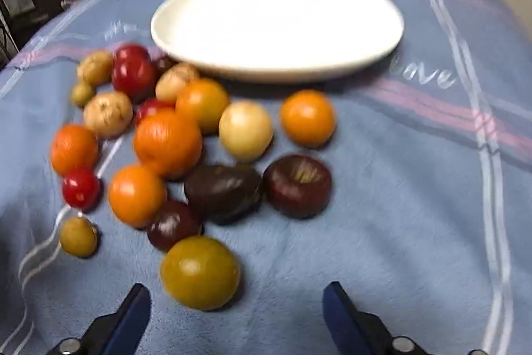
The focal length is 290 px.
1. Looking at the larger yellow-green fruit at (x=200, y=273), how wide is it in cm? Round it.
4 cm.
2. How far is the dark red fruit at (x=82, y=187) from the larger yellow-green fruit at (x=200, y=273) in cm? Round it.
12 cm.
